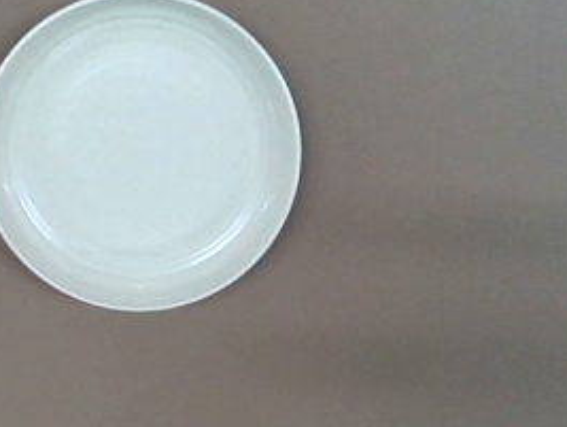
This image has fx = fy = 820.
Give the 3D distance separating the surface at (x=32, y=264) and the surface at (x=117, y=196).
7.0 cm
The surface at (x=432, y=75) is how far from the camera?
54.1 cm
Measure how far the surface at (x=432, y=75) and the surface at (x=342, y=423) are from each other.
24.7 cm
